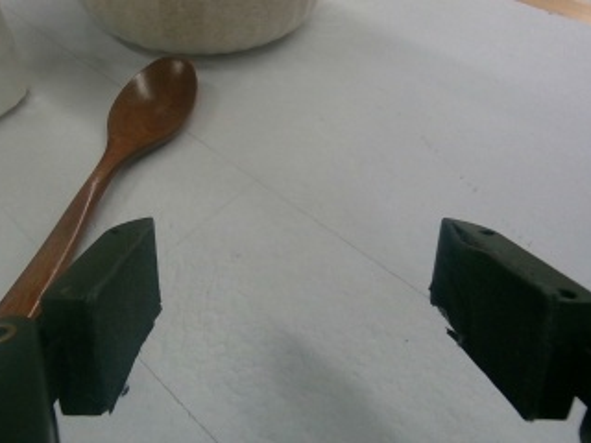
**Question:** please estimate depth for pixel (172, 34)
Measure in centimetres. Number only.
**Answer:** 22.1

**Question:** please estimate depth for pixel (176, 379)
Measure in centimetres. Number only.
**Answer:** 13.6

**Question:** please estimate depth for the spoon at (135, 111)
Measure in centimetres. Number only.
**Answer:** 19.9

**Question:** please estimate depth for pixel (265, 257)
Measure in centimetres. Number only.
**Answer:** 16.9

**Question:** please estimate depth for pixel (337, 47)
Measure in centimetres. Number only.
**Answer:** 27.6

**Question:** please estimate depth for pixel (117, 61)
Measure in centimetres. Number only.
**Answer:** 24.2

